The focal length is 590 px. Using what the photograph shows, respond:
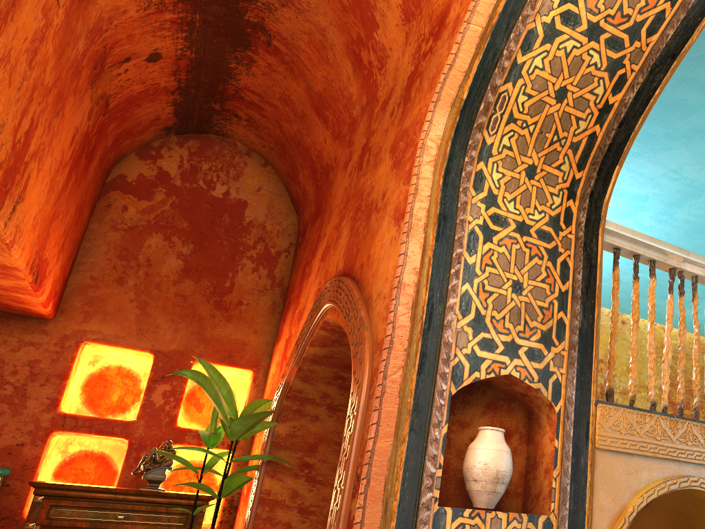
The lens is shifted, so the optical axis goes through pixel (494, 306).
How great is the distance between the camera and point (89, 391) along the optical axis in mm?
6372

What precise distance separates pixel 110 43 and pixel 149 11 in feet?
1.27

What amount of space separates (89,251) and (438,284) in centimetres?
497

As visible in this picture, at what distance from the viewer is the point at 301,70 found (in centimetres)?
554

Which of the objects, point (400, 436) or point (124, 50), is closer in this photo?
point (400, 436)

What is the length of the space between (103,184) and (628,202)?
550cm

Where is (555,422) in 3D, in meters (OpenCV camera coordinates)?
(0.34, 0.61, 3.07)

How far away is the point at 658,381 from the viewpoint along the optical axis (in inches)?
375

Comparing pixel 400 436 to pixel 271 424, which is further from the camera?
pixel 271 424

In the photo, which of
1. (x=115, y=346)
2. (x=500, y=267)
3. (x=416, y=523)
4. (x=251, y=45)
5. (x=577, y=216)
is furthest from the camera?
(x=115, y=346)

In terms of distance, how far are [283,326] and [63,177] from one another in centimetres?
240

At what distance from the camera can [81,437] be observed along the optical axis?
612 cm

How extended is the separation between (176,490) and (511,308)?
5404mm

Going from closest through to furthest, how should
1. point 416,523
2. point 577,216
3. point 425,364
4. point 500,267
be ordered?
point 416,523
point 425,364
point 500,267
point 577,216

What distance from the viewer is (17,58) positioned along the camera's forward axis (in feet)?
10.3

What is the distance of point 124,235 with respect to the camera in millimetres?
6194

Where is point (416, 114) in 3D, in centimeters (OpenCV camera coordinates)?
(-50, -119, 363)

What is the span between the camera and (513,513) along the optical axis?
9.25 feet

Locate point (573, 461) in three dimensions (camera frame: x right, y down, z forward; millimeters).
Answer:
(431, 807, 3061)

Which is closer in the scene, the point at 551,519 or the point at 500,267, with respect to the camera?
the point at 551,519

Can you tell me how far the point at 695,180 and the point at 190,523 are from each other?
5.39 metres

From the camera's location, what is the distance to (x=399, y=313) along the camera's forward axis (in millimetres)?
2786

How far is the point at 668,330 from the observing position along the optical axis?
3.80 metres
